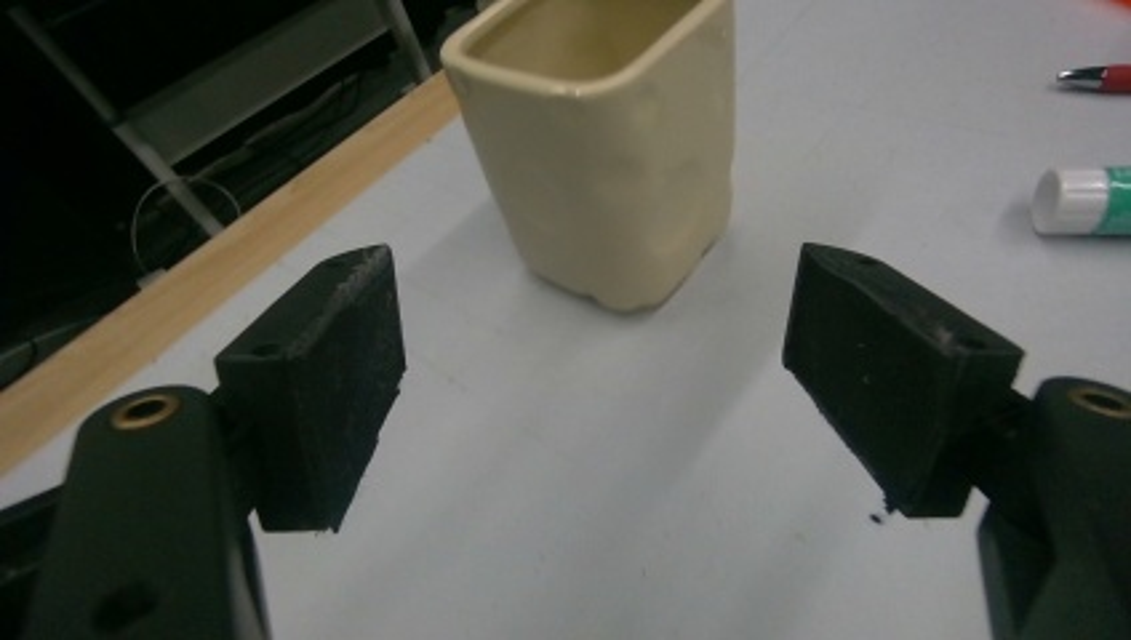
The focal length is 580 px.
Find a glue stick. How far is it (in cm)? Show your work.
Location: (1081, 198)
Opposite edges: (1080, 169), (1080, 233)
Apparent size = 233 − 169 = 64 px
Real size ≈ 2.4 cm
Distance = focal length × real size ÷ apparent size = 580 × 2.4 ÷ 64 = 21.8 cm
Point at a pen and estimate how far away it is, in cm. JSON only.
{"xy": [1094, 78], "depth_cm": 26.7}
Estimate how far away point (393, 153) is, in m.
0.403
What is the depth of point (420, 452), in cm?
22.9
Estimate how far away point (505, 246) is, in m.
0.293
